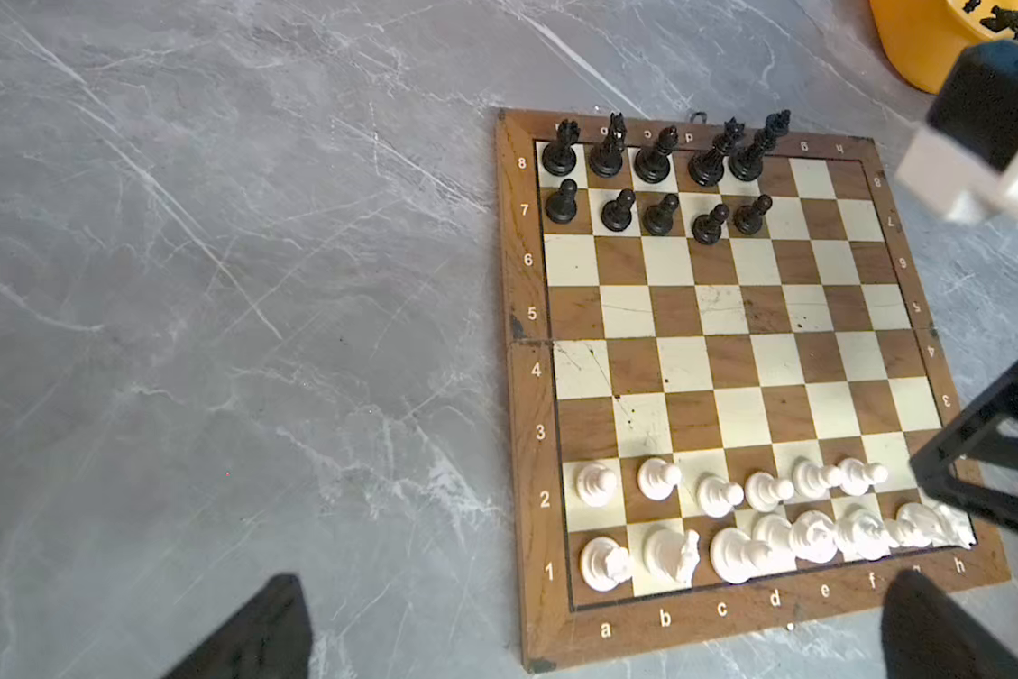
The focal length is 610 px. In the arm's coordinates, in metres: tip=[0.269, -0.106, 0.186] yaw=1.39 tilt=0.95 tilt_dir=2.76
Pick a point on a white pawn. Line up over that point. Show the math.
White pawn: pixel (660, 477)
Going straight down, the gripper lands at: (473, 595)
Gap right in the image ≈ 0.073 m
Gap up in the image ≈ 0.042 m
Image right, in the arm's axes = (cos(yaw), sin(yaw)) = (cos(1.39), sin(1.39)) = (0.180, 0.984)
Image up, in the arm's axes = (-sin(yaw), cos(yaw)) = (-0.984, 0.180)
Move = gap right * image right + gap up * image up = 0.073 * (0.180, 0.984) + 0.042 * (-0.984, 0.180) = (-0.028, 0.079) m
Target = tip + move = (0.269, -0.106) + (-0.028, 0.079) = (0.241, -0.027) m
Distance to move = sqrt((-0.028)^2 + 0.079^2) = 0.084 m
Lined up already (within 0.02 m)? 0.084 >= 0.02, so no
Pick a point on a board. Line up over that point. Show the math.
Board: pixel (738, 356)
Going straight down, the gripper lands at: (473, 595)
Gap right in the image ≈ 0.120 m
Gap up in the image ≈ 0.098 m
Image right, in the arm's axes = (cos(yaw), sin(yaw)) = (cos(1.39), sin(1.39)) = (0.180, 0.984)
Image up, in the arm's axes = (-sin(yaw), cos(yaw)) = (-0.984, 0.180)
Move = gap right * image right + gap up * image up = 0.120 * (0.180, 0.984) + 0.098 * (-0.984, 0.180) = (-0.075, 0.136) m
Target = tip + move = (0.269, -0.106) + (-0.075, 0.136) = (0.194, 0.030) m
Distance to move = sqrt((-0.075)^2 + 0.136^2) = 0.155 m
Lined up already (within 0.02 m)? 0.155 >= 0.02, so no
